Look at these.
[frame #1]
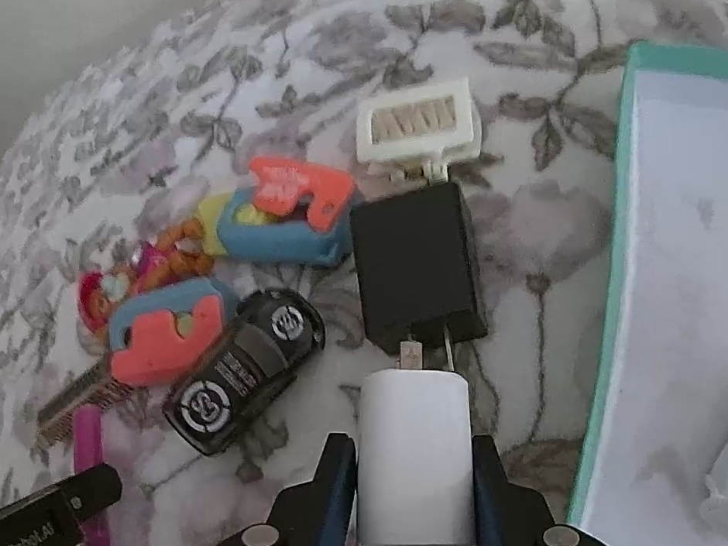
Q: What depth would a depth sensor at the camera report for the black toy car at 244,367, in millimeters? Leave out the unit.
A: 161
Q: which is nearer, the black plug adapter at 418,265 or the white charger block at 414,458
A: white charger block
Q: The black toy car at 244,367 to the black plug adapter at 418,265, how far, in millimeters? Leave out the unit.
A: 70
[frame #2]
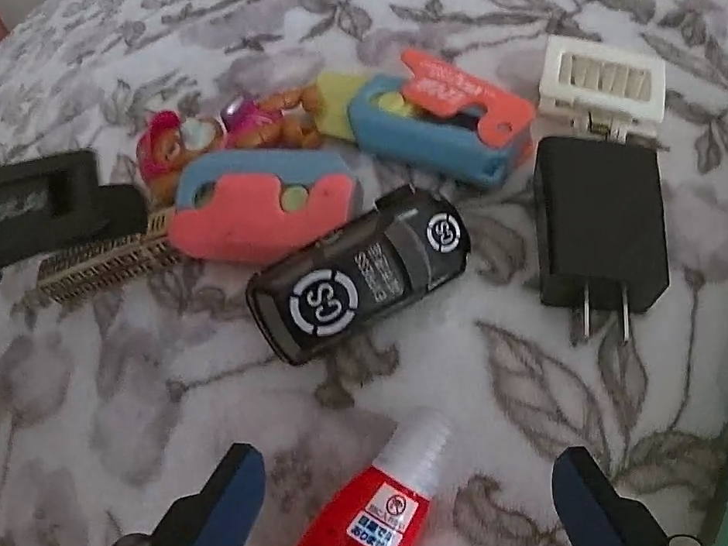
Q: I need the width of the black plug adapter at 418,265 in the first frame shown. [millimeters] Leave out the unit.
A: 40
